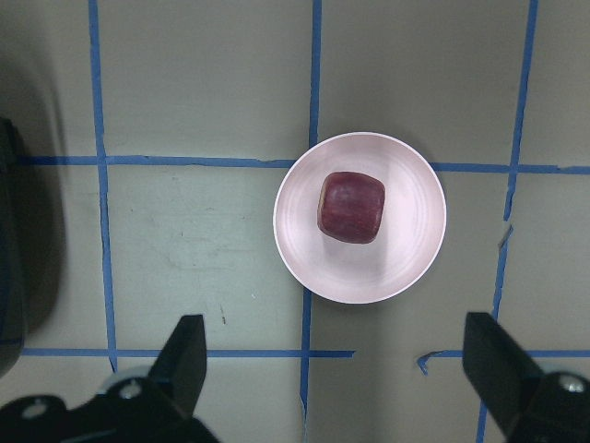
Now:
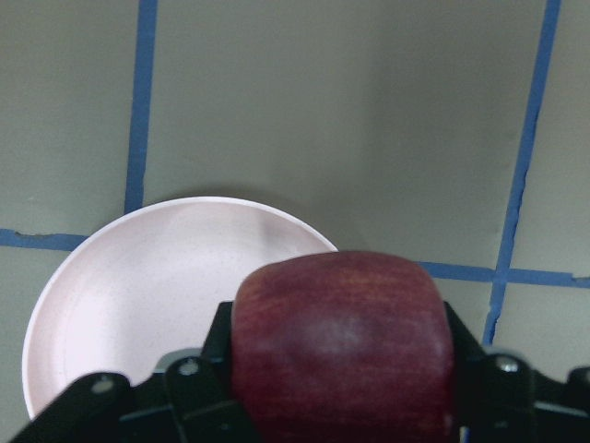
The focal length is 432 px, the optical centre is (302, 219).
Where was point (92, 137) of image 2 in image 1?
[293, 109]
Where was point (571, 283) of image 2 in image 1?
[557, 171]
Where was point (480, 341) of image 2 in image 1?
[503, 207]
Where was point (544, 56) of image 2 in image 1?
[531, 42]
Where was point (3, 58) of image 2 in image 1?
[251, 74]
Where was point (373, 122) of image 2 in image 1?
[435, 88]
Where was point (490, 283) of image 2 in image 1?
[507, 174]
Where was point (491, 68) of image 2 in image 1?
[500, 52]
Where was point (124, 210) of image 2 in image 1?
[309, 145]
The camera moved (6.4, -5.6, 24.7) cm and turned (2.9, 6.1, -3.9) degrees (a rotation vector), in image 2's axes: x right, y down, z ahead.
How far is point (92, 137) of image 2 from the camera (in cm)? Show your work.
Match in image 1: (293, 109)
Lens distortion: small
Without the rotation = (293, 109) rotated by (-2.9, -6.1, 3.9) degrees = (254, 129)
Parallax in x = 254 - 92 = 162 px
Pixels from centre = 254 - 302 = -48 px
Depth = (focal length × move right - pixels from centre × move ahead) / parallax = (432 × 6.4 - (-48) × 24.7) / 162 = (2764.8 - (-1185.6)) / 162 = 3950.4 / 162 = 24.4 cm
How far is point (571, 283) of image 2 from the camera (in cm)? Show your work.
Match in image 1: (557, 171)
Lens distortion: small
Without the rotation = (557, 171) rotated by (-2.9, -6.1, 3.9) degrees = (500, 210)
Parallax in y = 210 - 283 = -73 px
Pixels from centre = 210 - 219 = -9 px
Depth = (focal length × move down - pixels from centre × move ahead) / parallax = (432 × (-5.6) - (-9) × 24.7) / (-73) = (-2419.2 - (-222.3)) / (-73) = -2196.9 / (-73) = 30.1 cm
